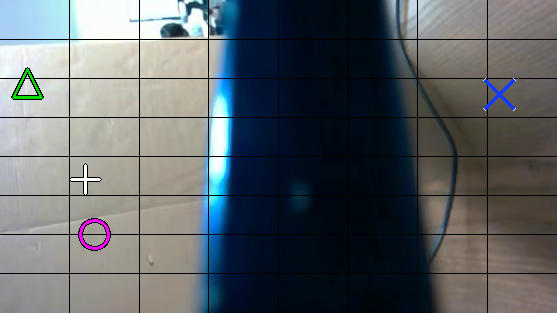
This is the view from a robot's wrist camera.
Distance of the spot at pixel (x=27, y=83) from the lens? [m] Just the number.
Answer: 0.813
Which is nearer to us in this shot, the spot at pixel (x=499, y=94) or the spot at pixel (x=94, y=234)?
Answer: spot at pixel (x=499, y=94)
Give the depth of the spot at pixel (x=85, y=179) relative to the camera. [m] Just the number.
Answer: 0.803
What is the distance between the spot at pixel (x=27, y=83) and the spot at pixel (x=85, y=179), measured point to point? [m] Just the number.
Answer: 0.255
